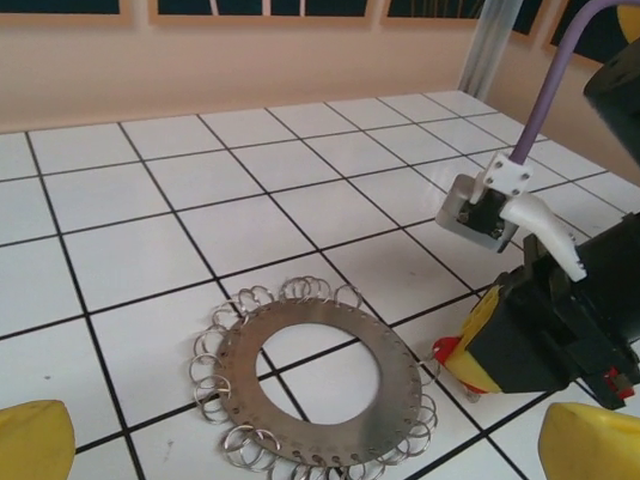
i need the depth for the spot at pixel <134, 413>
[cm]
27.5 centimeters

depth check: the spot at pixel <410, 436> beyond the spot at pixel <269, 213>? Return a boolean.
False

The spot at pixel <261, 341> and the spot at pixel <37, 77>: which one is nearer to the camera?
The spot at pixel <261, 341>

Please verify whether the lens is less than 55 centimeters from the spot at pixel <296, 345>. Return a boolean.
True

How far from the camera would you say the spot at pixel <347, 387> is (cm)?
31.8 centimeters

The spot at pixel <261, 341> is how far from the spot at pixel <269, 213> (cm)?
16.2 centimeters

